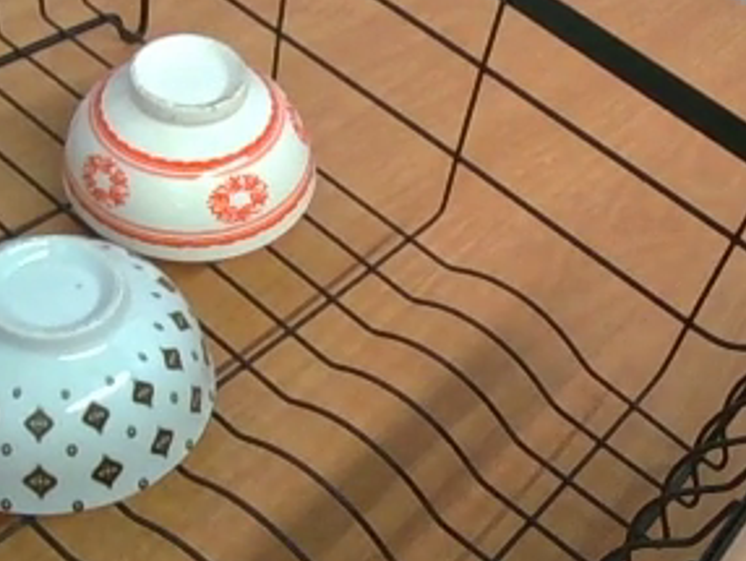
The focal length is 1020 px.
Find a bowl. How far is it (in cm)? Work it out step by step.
Location: (50, 377)
Edges: (50, 236), (50, 512)
Apparent span = 512 - 236 = 276 px
Actual span ≈ 9.9 cm
Distance from the camera = focal length * actual span / apparent span = 1020 * 9.9 / 276 = 36.6 cm
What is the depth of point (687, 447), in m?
0.470
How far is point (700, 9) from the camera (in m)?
0.737
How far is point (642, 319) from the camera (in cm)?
52.0
